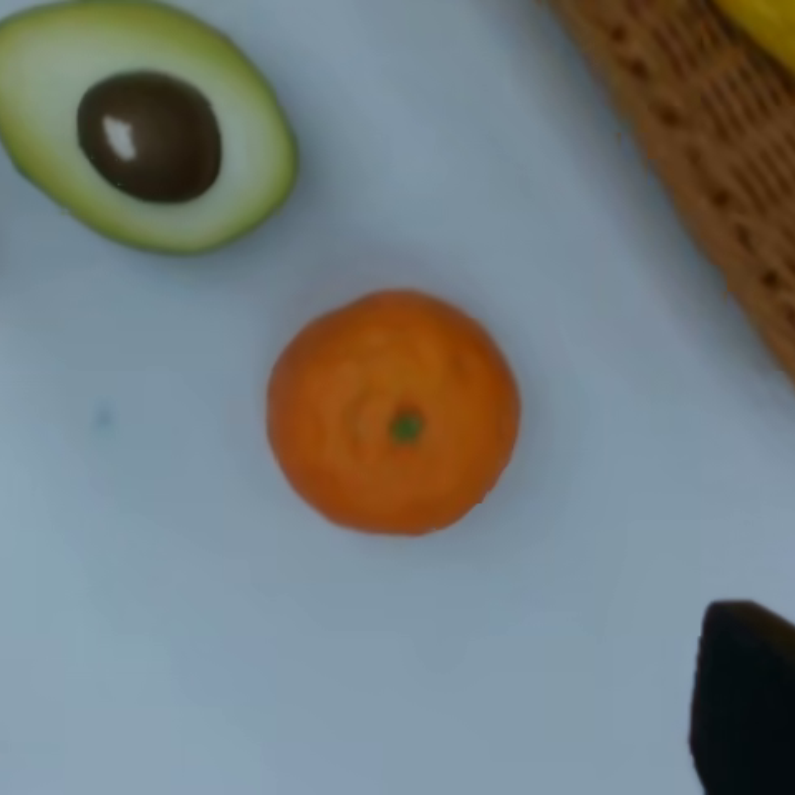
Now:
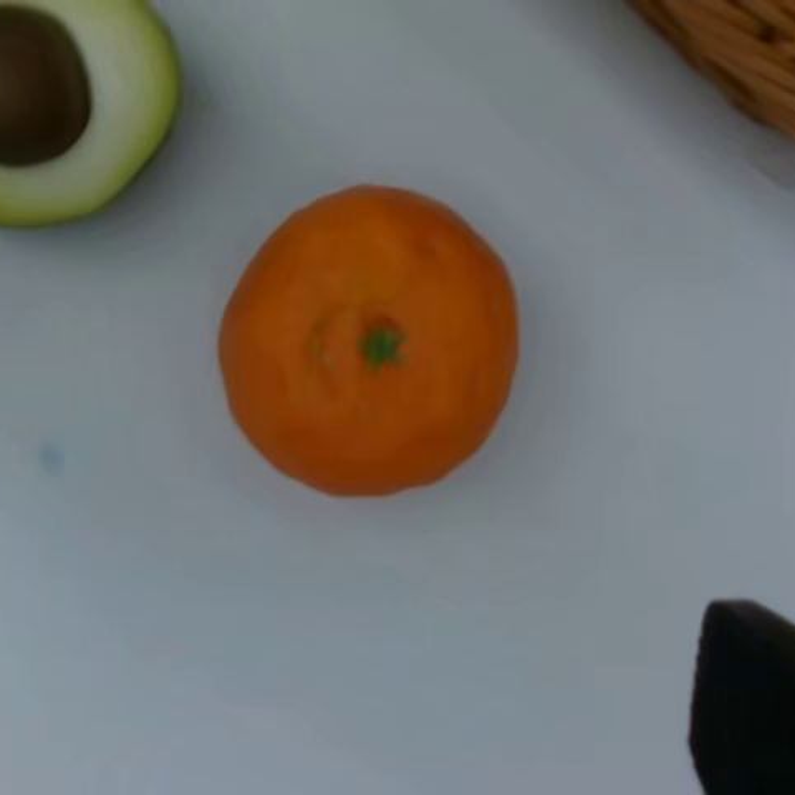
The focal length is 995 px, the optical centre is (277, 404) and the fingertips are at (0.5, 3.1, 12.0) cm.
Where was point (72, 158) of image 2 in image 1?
[192, 207]
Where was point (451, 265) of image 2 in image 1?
[475, 382]
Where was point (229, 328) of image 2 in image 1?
[283, 372]
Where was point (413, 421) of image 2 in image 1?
[414, 493]
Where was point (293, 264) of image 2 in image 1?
[351, 343]
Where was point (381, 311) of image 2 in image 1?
[413, 402]
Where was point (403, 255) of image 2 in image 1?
[439, 366]
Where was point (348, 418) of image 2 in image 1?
[367, 475]
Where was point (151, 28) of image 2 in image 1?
[282, 126]
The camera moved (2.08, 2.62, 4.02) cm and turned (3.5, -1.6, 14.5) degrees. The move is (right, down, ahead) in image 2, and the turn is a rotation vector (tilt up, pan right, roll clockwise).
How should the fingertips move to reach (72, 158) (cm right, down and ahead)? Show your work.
Match in image 1: (192, 207)
Lens distortion: small
Corrected for the turn = (192, 207) rotated by (-3.5, 1.6, -14.5) degrees = (182, 293)
Disparity in y = 293 - 158 = 135 px
Pixels from centre = 293 - 404 = -111 px
Depth = (focal length * move down - pixels from centre * move ahead) / disparity = (995 * 2.62 - (-111) * 4.02) / 135 = (2606.9 - (-446.22)) / 135 = 3053.12 / 135 = 22.6 cm
Right of the camera = (x - centre x) * depth / focal length = (72 - 277) * 22.6 / 995 = -4.7 cm
Down from the camera = (y - centre y) * depth / focal length = (158 - 404) * 22.6 / 995 = -5.6 cm
Offset = (right, down, depth) - fingertips = (-4.7, -5.6, 22.6) - (0.5, 3.1, 12.0) = (-5.2, -8.7, 10.6) cm
If I closed now, would that point be between the fingertips? no
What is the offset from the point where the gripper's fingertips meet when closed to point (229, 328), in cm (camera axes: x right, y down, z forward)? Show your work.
Match in image 1: (283, 372)
Lens distortion: small
Corrected for the turn = (283, 372) rotated by (-3.5, 1.6, -14.5) degrees = (310, 428)
Disparity in y = 428 - 328 = 100 px
Pixels from centre = 428 - 404 = 24 px
Depth = (focal length * move down - pixels from centre * move ahead) / disparity = (995 * 2.62 - 24 * 4.02) / 100 = (2606.9 - 96.48) / 100 = 2510.42 / 100 = 25.1 cm
Right of the camera = (x - centre x) * depth / focal length = (229 - 277) * 25.1 / 995 = -1.2 cm
Down from the camera = (y - centre y) * depth / focal length = (328 - 404) * 25.1 / 995 = -1.9 cm
Offset = (right, down, depth) - fingertips = (-1.2, -1.9, 25.1) - (0.5, 3.1, 12.0) = (-1.7, -5.0, 13.1) cm
If I closed now, would that point be between the fingertips? no
